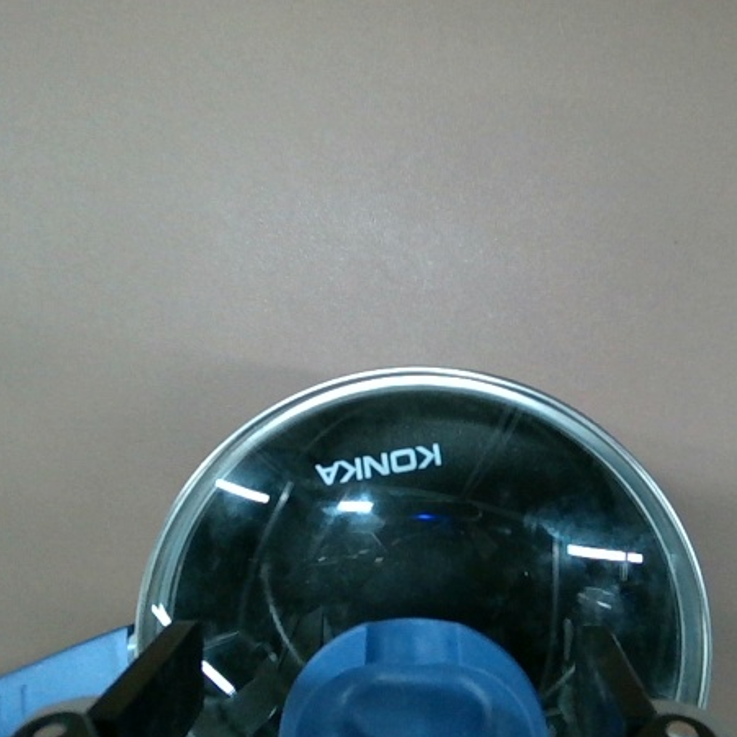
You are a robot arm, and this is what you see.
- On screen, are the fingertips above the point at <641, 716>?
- Yes.
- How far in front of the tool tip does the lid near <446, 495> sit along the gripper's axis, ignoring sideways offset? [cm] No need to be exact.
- Roughly 2 centimeters.
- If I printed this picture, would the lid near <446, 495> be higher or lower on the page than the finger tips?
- Higher.
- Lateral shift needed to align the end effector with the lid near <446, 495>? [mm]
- Right by 15 millimeters.
